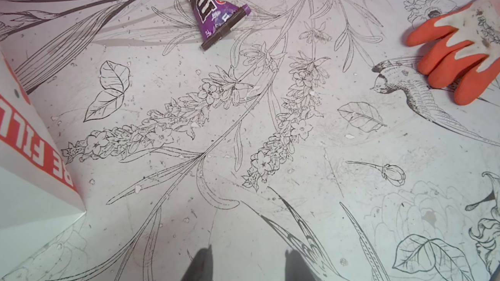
Operator: how far to strafe and how far to raise or lower to aim at the orange-and-white work glove located at (x=485, y=33)
Reply in plain English.
Robot: The in-plane displacement between the gripper axis and the orange-and-white work glove located at (x=485, y=33) amounts to 289mm right and 32mm up.
Operator: What advance is still needed to bring the fingertips level with the orange-and-white work glove located at (x=485, y=33)? Reply in plain English.
Robot: Depth-wise, along the approach, the orange-and-white work glove located at (x=485, y=33) lies in front of the fingers by 261mm.
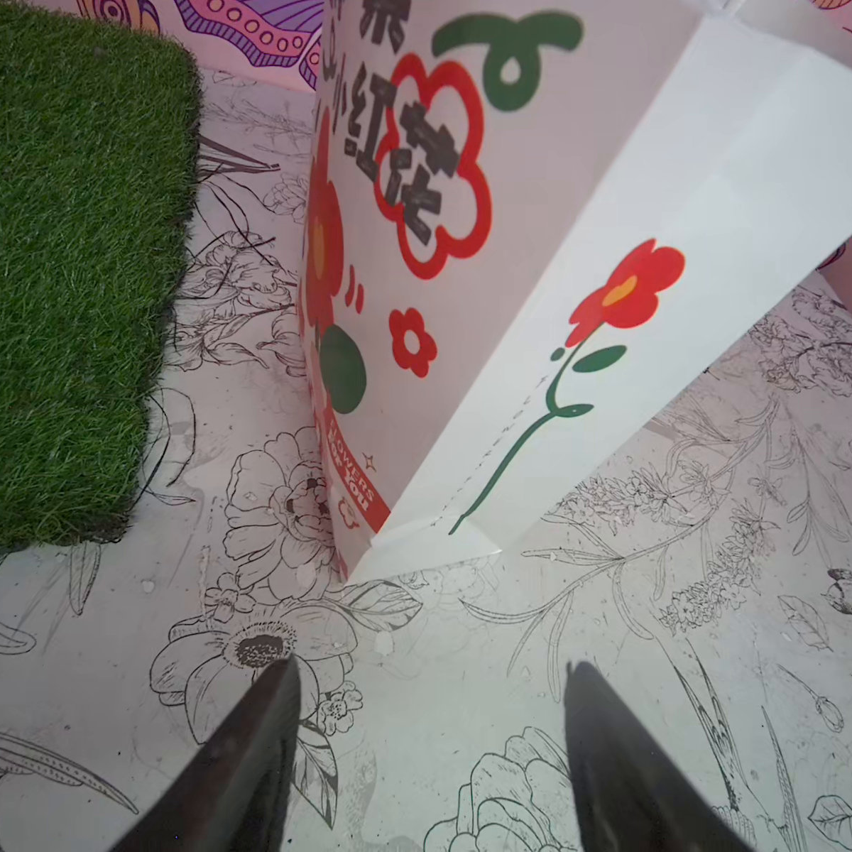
Operator: how far to strafe and how far to raise or lower to aim at the white paper bag located at (x=587, y=172)
Reply in plain English.
Robot: The in-plane displacement between the gripper axis and the white paper bag located at (x=587, y=172) amounts to 30mm right and 86mm up.
Operator: What advance is still needed to bring the fingertips level with the white paper bag located at (x=587, y=172)? Reply in plain English.
Robot: Depth-wise, along the approach, the white paper bag located at (x=587, y=172) lies in front of the fingers by 42mm.
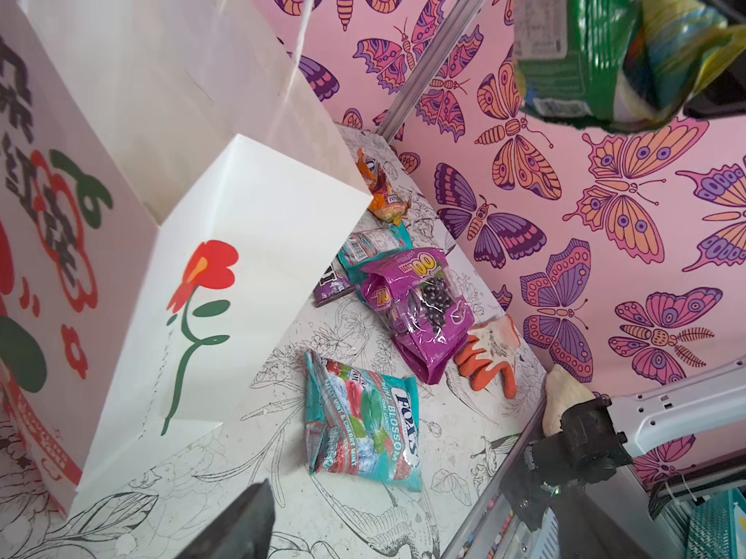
Operator: how far to strafe and how far to raise or lower to aim at the red flower located at (x=209, y=272)
Reply in plain English.
Robot: The in-plane displacement between the gripper axis and the red flower located at (x=209, y=272) amounts to 93mm left and 30mm up.
Operator: What advance is still needed to bring the fingertips level with the red flower located at (x=209, y=272)? Reply in plain English.
Robot: Depth-wise, along the approach, the red flower located at (x=209, y=272) lies in front of the fingers by 85mm.
